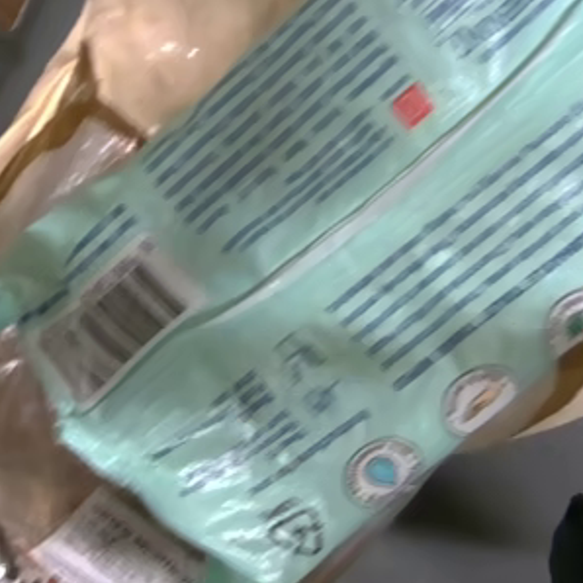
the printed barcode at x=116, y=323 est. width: 1.2 centimetres
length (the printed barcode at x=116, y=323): 2.3 centimetres
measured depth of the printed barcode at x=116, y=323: 10.1 centimetres
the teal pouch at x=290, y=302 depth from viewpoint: 9.9 centimetres
